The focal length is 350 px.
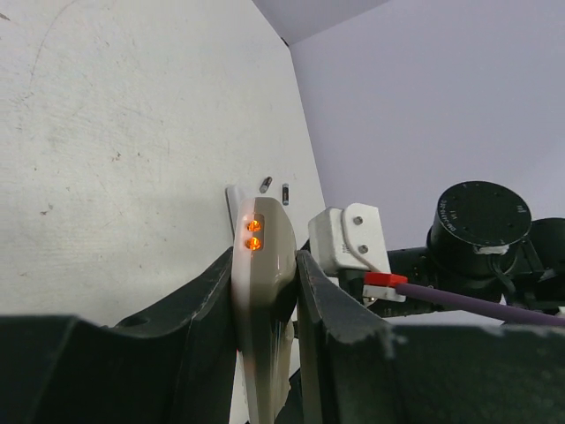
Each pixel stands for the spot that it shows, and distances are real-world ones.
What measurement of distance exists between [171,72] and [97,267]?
243 mm

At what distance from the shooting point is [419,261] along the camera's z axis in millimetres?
273

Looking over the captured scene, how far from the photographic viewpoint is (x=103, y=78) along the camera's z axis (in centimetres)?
29.0

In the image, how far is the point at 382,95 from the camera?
85.4 centimetres

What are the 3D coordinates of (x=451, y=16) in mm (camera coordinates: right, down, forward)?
(399, -466, 801)

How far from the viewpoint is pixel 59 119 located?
24.3 centimetres

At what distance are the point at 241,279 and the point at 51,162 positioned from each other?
0.20 metres

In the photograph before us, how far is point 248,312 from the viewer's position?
10.7 centimetres

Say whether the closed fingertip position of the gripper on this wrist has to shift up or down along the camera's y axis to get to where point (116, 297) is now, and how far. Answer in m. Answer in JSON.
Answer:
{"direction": "down", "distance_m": 0.042}

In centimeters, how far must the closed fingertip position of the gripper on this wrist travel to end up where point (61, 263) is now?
15.4

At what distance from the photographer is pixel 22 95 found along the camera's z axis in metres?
0.22

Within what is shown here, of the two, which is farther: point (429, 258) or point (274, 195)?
point (274, 195)

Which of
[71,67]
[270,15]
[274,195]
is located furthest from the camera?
[270,15]

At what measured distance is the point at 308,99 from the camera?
3.051 feet

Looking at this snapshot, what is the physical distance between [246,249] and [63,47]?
0.836ft

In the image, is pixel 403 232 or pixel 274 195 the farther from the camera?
pixel 403 232

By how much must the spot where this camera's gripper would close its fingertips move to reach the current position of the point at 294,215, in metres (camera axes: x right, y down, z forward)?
(0.030, -0.019, 0.491)

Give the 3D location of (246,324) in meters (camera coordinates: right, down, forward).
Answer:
(-0.011, 0.034, 0.110)

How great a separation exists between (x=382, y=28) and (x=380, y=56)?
0.07 meters

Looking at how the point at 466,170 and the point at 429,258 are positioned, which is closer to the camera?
the point at 429,258

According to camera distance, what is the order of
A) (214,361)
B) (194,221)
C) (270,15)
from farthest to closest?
(270,15) → (194,221) → (214,361)

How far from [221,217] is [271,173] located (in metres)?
0.20

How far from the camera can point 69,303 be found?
21.8 cm

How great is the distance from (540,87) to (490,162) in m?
0.18

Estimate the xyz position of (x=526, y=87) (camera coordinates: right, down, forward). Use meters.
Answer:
(0.527, -0.276, 0.734)

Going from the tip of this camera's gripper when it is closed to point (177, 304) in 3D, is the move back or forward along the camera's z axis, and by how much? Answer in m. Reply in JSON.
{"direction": "back", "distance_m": 0.063}

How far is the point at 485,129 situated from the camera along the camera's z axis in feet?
2.50
